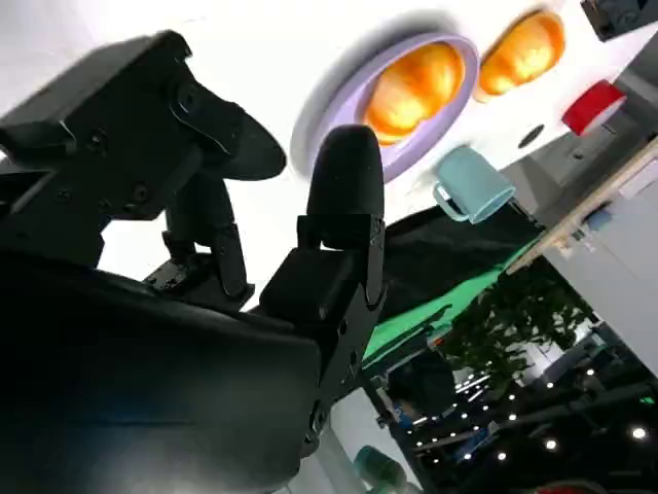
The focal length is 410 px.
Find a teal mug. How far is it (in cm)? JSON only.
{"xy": [476, 185], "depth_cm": 55.5}
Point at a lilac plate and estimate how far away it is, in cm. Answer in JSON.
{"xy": [343, 110], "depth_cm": 34.8}
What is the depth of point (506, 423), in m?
4.640
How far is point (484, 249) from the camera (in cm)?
109.2
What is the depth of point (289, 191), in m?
0.413
